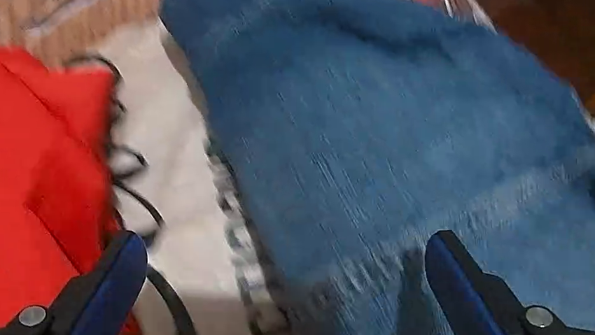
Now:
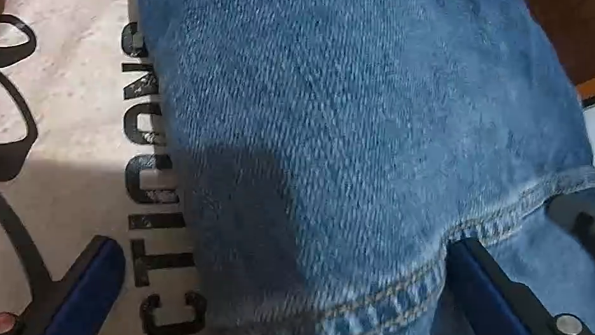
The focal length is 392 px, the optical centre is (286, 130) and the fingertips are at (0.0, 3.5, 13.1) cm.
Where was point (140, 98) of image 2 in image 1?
[227, 187]
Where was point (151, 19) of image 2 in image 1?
[222, 137]
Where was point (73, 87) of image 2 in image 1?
[181, 188]
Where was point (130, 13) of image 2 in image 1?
[207, 132]
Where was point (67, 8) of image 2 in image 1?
[161, 134]
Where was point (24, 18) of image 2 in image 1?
[133, 146]
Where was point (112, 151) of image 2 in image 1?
[216, 225]
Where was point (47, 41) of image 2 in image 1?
[154, 159]
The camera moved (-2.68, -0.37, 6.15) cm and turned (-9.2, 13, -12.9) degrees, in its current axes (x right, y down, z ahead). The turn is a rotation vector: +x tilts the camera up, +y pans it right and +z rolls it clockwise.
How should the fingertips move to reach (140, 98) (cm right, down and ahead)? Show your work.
In image 1: (227, 187)
Lens distortion: too large to triangulate
Depth by eye ≈ 12.2 cm
Right of the camera ≈ -4.8 cm
Down from the camera ≈ -1.1 cm
From the fingertips = (right, down, depth) − fingertips = (-4.8, -1.1, 12.2) − (0.0, 3.5, 13.1) = (-4.8, -4.6, -0.9) cm
Would closing now pinch that exact spot? no
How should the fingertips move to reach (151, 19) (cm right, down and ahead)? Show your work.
In image 1: (222, 137)
Lens distortion: too large to triangulate
Depth by eye ≈ 11.1 cm
Right of the camera ≈ -4.1 cm
Down from the camera ≈ -3.4 cm
From the fingertips = (right, down, depth) − fingertips = (-4.1, -3.4, 11.1) − (0.0, 3.5, 13.1) = (-4.1, -6.9, -2.0) cm
Would closing now pinch that exact spot? no
